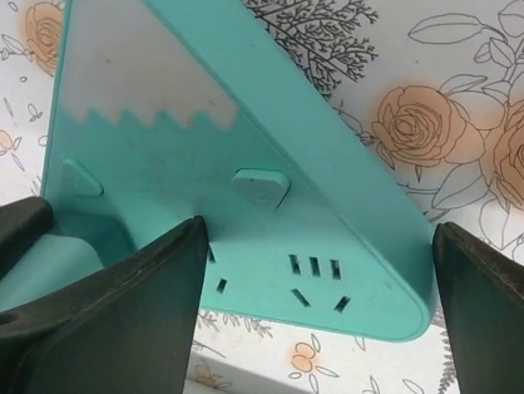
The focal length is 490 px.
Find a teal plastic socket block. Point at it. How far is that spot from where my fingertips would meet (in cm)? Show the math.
Where the fingertips would meet: at (321, 231), depth ≈ 14.9 cm
Teal plastic socket block: at (187, 116), depth ≈ 12.4 cm
Ahead = object depth - fingertip depth = 12.4 - 14.9 = -2.5 cm
Right of the fingertips ≈ -3.3 cm
Down from the fingertips ≈ -3.2 cm
Straight-line distance = √(ahead² + right² + down²) = √((-2.5)² + (-3.3)² + (-3.2)²) = 5.2 cm
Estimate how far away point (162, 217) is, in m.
0.15
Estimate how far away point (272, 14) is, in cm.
15.7
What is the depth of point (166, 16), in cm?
11.3
